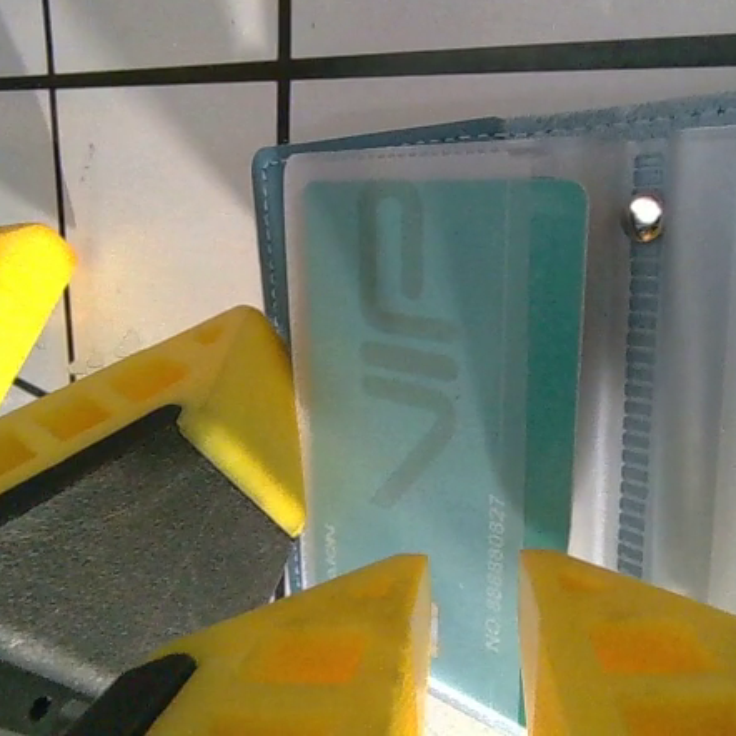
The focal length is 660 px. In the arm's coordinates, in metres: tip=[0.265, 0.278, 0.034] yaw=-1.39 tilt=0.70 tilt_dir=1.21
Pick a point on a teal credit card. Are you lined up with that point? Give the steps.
Teal credit card: pixel (437, 295)
Going straight down, the gripper lands at: (515, 556)
Error right in the picture ≈ -0.012 m
Error up in the picture ≈ 0.040 m
Picture right, in the arm's axes = (cos(yaw), sin(yaw)) = (cos(-1.39), sin(-1.39)) = (0.180, -0.984)
Picture up, in the arm's axes = (-sin(yaw), cos(yaw)) = (0.984, 0.180)
Move = error right · picture right + error up · picture up = -0.012 · (0.180, -0.984) + 0.040 · (0.984, 0.180) = (0.037, 0.019) m
Goal = tip + move = (0.265, 0.278) + (0.037, 0.019) = (0.302, 0.297) m
Distance to move = √(0.037² + 0.019²) = 0.042 m
Lined up (within 0.02 m)? 0.042 ≥ 0.02, so no
